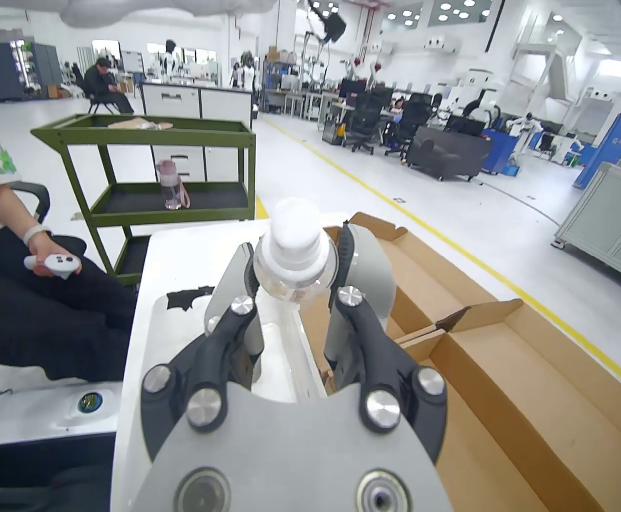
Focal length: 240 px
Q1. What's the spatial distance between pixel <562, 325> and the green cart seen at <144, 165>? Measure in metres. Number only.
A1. 3.7

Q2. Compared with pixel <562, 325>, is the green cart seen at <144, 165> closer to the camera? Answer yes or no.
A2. No.

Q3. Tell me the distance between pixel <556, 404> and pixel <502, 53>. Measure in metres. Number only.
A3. 6.9

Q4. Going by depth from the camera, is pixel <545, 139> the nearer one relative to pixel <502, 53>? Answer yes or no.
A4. No.

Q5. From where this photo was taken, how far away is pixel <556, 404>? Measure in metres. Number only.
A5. 0.3

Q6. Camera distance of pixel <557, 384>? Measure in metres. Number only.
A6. 0.4

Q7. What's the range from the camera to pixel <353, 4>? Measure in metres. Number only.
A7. 4.9

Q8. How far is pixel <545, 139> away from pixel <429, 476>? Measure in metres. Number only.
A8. 7.9

